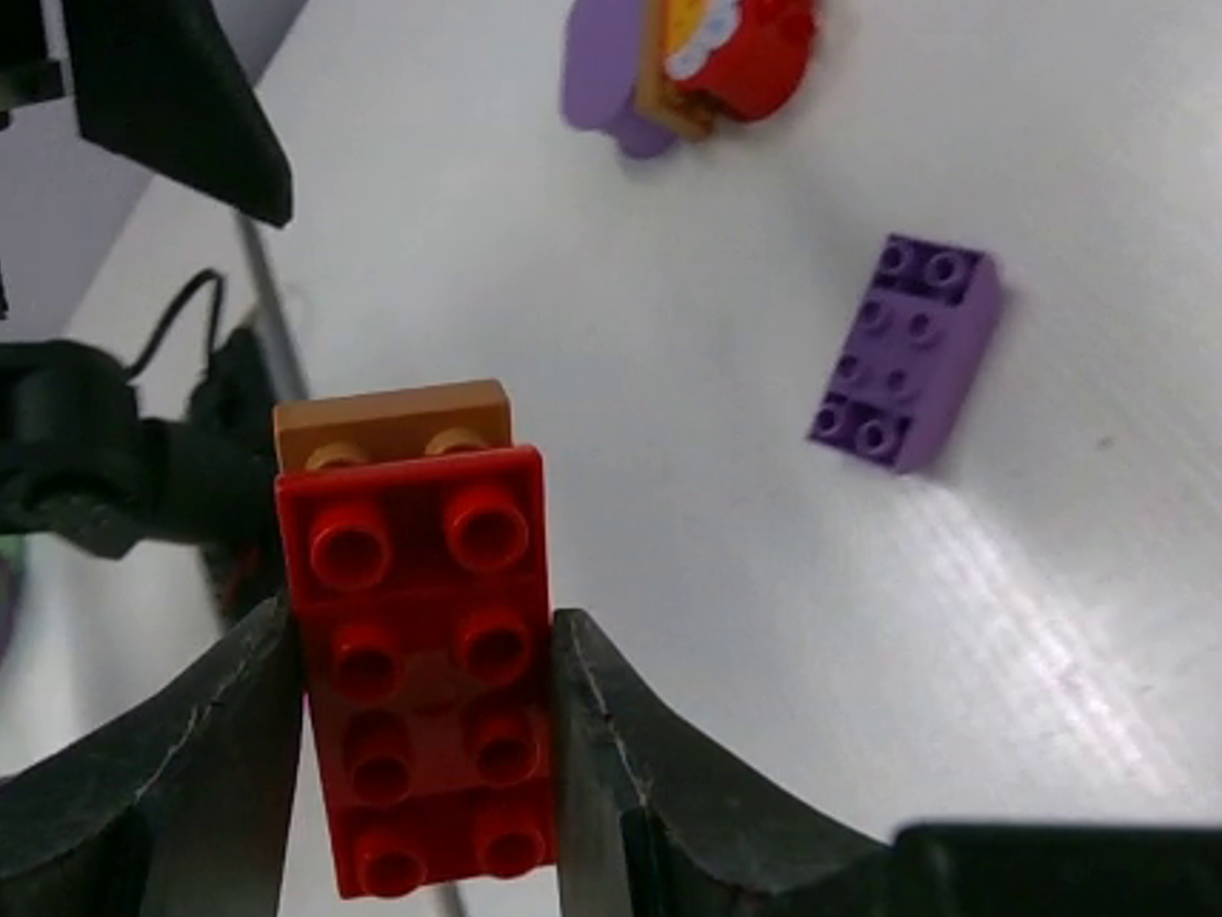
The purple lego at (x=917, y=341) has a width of 3 cm.
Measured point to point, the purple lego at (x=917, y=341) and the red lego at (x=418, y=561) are 21 cm apart.
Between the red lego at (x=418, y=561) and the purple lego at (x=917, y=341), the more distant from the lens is the purple lego.
